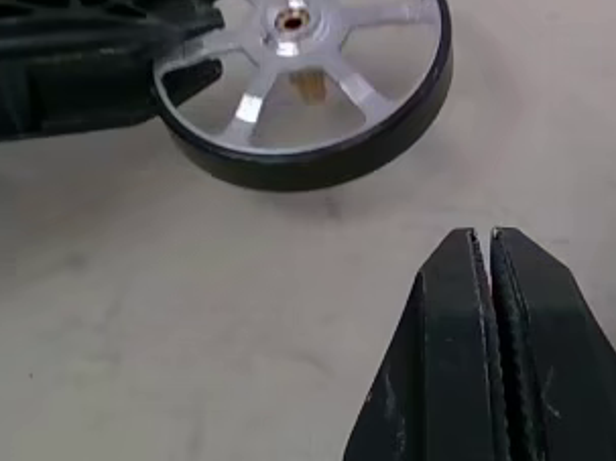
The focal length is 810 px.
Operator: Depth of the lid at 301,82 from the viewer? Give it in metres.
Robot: 0.222 m
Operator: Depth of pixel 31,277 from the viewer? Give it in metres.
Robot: 0.225 m
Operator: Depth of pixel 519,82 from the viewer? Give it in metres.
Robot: 0.224 m
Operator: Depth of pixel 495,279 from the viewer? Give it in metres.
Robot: 0.088 m
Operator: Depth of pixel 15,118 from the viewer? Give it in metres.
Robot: 0.216 m
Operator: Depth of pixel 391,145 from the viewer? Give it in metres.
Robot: 0.206 m
